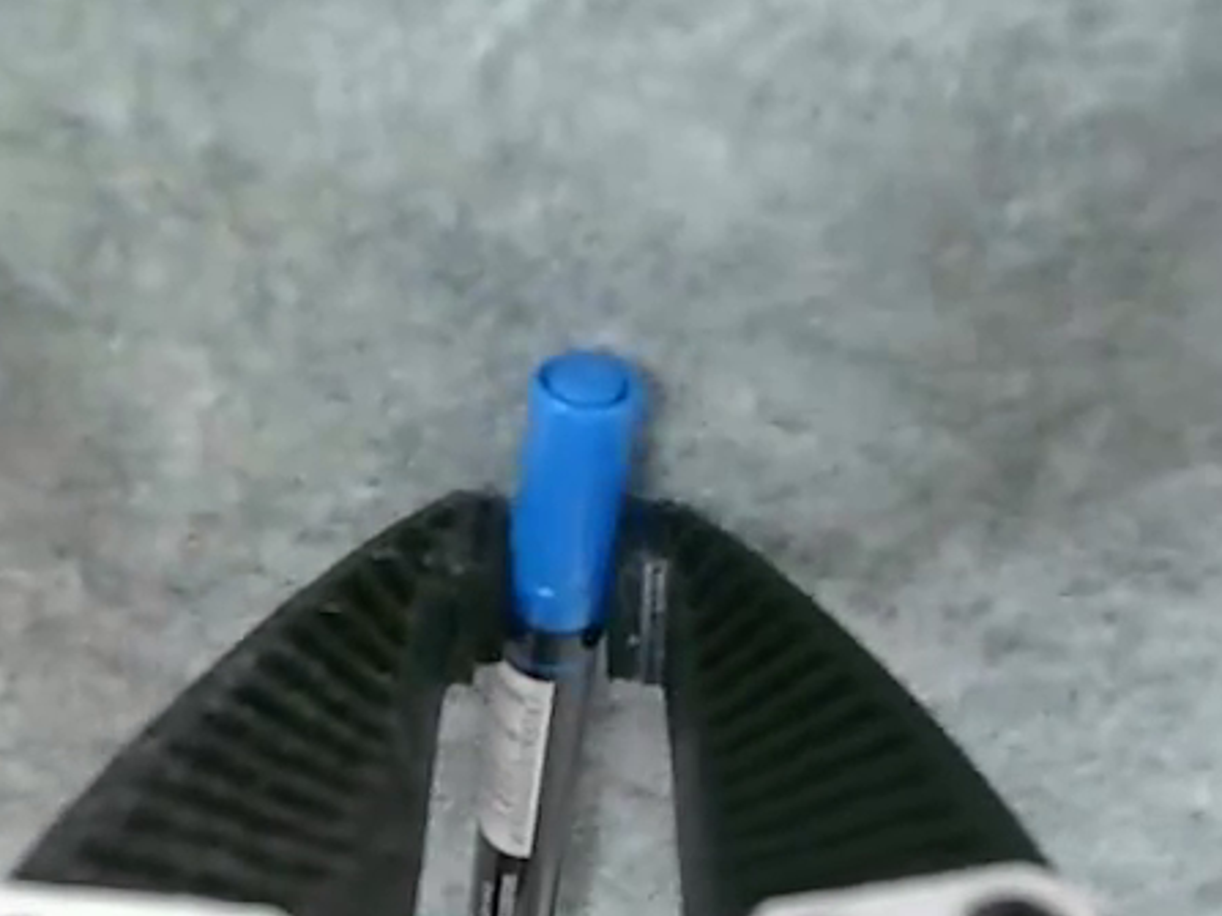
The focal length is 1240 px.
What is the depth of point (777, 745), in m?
0.096
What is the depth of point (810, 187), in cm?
10.5
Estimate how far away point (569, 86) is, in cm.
10.1
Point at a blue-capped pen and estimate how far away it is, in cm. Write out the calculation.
Location: (575, 474)
Opposite edges: (484, 684), (589, 700)
Size in the image = √((589 − 484)² + (700 − 684)²) = 106 px
Physical size ≈ 1.1 cm
Distance = focal length × physical size / size in the image = 1240 × 1.1 / 106 = 12.9 cm
